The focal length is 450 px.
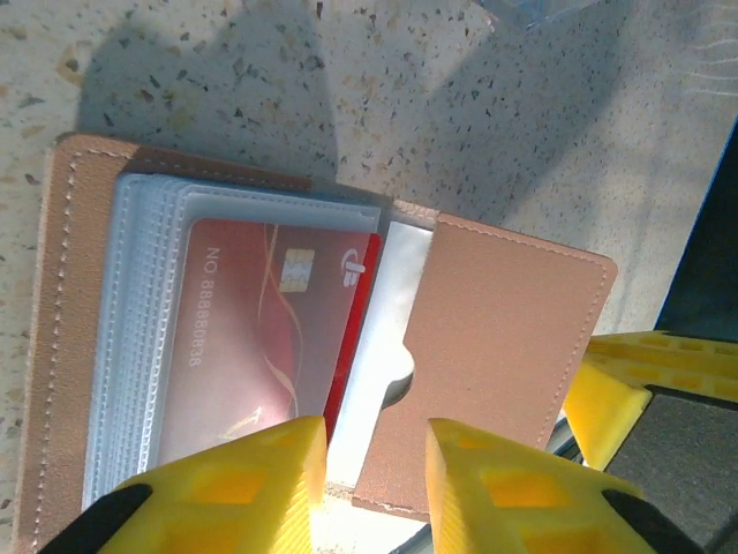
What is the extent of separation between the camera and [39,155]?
0.263 ft

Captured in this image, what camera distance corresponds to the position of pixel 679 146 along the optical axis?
36.5cm

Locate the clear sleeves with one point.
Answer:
[138, 346]

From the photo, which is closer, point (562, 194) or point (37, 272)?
point (37, 272)

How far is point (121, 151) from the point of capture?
0.09 meters

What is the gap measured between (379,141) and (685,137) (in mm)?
354

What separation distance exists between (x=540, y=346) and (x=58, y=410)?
0.413ft

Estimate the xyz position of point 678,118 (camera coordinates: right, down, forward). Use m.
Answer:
(0.235, -0.120, 0.337)

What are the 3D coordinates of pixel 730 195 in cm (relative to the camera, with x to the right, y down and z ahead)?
(42.4, -9.5, 52.1)

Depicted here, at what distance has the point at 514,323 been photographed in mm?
132

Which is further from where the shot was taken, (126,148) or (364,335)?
(364,335)

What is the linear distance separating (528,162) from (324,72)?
0.396ft

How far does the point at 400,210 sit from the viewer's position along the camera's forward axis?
0.12 meters

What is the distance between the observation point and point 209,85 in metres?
0.10

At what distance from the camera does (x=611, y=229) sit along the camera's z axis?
31.4 cm

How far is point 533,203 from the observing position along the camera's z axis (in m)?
0.22

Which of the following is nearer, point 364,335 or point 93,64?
point 93,64

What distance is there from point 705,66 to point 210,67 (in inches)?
15.54
